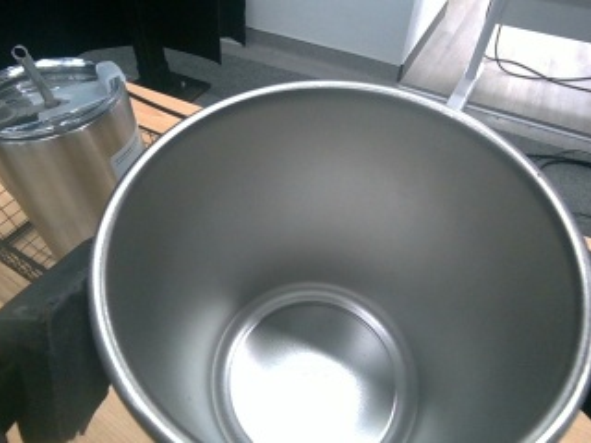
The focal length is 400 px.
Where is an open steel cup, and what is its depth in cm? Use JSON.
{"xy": [349, 268], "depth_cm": 11.1}
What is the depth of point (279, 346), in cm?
11.0
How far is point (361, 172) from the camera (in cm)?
9.6
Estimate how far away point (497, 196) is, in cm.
8.0
